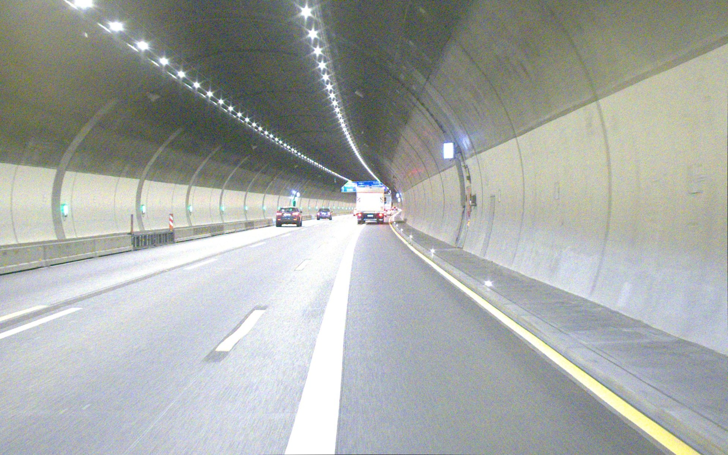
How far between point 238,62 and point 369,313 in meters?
42.3

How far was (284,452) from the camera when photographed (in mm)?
8079

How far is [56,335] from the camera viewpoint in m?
14.9

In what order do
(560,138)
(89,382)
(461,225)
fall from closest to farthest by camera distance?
(89,382)
(560,138)
(461,225)

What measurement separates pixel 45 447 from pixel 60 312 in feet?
33.0

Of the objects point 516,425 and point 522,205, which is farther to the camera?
point 522,205

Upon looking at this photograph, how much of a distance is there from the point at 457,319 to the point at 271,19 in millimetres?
29613

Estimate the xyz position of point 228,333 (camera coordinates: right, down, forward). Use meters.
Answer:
(-1.58, 1.31, 15.43)

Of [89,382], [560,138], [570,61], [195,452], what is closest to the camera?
[195,452]

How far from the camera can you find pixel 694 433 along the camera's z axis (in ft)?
28.1

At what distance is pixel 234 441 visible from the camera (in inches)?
334

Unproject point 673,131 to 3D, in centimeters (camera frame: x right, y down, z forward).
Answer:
(377, -109, 1568)

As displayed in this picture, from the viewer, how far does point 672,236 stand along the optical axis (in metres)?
15.8

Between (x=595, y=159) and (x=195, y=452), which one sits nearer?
(x=195, y=452)

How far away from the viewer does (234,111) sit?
261 ft

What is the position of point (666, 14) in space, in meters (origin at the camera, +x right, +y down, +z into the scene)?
(3.36, -2.28, 14.31)

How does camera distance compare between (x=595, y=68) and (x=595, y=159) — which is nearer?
(x=595, y=68)

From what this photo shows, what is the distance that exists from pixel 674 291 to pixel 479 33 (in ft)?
42.1

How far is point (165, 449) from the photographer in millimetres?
8102

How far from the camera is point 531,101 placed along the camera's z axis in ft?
86.7

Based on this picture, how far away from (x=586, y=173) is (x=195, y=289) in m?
7.20

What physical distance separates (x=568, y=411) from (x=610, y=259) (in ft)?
32.2

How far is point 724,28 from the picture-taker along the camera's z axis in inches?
502
